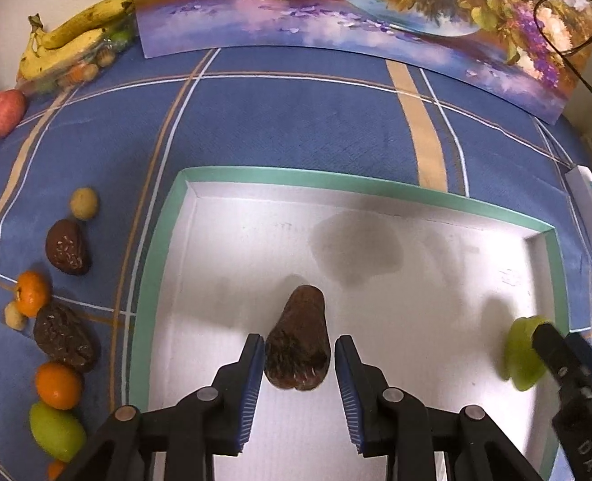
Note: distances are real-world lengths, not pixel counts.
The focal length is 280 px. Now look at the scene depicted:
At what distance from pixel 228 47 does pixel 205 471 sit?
351mm

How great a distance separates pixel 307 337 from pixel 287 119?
16.4cm

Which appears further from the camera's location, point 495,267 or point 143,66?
point 143,66

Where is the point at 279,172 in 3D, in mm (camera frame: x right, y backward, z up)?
(-10, -155, 39)

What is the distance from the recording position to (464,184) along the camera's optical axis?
18.9 cm

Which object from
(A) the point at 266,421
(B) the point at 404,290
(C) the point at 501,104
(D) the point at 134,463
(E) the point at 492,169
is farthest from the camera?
(C) the point at 501,104

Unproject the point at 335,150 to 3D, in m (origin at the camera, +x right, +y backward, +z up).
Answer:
(0.028, -0.193, 0.065)

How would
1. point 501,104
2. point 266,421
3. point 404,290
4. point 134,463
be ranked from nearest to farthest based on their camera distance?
1. point 134,463
2. point 266,421
3. point 404,290
4. point 501,104

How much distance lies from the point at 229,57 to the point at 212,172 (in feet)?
0.604

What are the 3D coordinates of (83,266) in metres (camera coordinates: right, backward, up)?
(-0.146, -0.149, -0.014)

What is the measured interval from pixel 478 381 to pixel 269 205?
18.5cm

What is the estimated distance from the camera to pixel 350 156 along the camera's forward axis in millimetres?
191

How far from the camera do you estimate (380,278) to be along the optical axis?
163 mm

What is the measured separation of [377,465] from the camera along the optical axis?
0.119 m

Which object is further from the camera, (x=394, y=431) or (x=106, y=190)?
(x=106, y=190)

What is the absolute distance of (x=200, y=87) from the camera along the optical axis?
0.221 metres

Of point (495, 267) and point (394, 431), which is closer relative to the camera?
point (394, 431)

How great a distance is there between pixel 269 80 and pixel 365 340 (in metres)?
0.230

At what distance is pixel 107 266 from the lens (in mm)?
159

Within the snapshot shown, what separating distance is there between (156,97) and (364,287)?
0.820 ft

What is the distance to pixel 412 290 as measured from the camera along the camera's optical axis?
0.161 m

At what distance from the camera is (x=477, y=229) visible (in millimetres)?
179

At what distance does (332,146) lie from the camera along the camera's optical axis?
194mm
